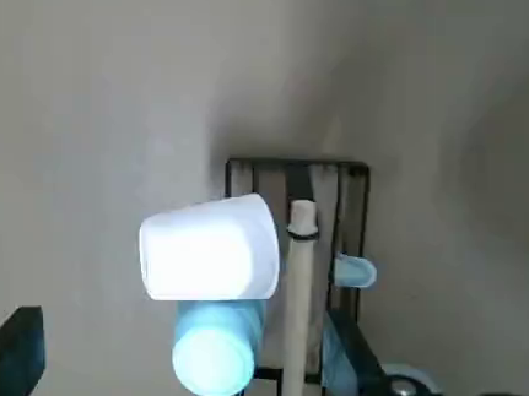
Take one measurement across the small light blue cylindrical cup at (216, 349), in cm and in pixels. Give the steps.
True span ≈ 5.8 cm
Endpoints: (173, 349), (258, 349)
Span in the image = 258 - 173 = 85 px
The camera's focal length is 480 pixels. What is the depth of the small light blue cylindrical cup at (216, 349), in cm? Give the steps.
Depth = focal length · true span / span in the image = 480 · 5.8 / 85 = 32.8 cm
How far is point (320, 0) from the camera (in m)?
0.42
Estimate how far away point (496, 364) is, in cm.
45.6
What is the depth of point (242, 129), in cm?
45.0
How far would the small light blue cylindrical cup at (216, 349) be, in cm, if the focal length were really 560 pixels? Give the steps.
Depth = focal length · true span / span in the image = 560 · 5.8 / 85 = 38.2 cm
